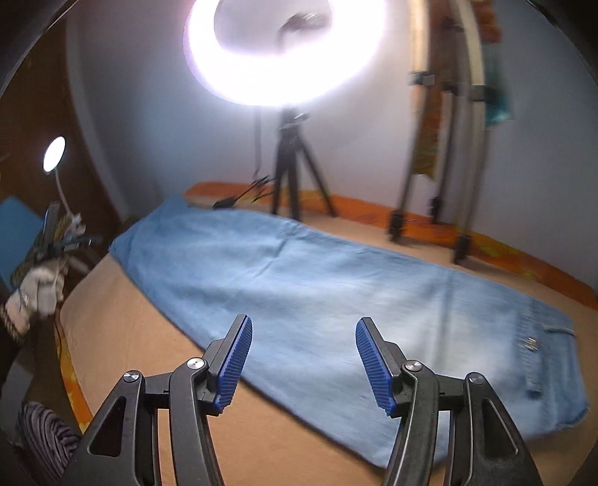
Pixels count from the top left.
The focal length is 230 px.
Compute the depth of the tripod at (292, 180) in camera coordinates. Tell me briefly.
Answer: Around 34.9 centimeters.
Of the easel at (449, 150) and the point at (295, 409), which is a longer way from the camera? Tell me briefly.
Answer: Probably the easel at (449, 150).
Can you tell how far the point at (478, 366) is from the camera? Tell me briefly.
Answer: I'd estimate 17.4 centimeters.
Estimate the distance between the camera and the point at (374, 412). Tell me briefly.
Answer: Around 17.6 centimeters.
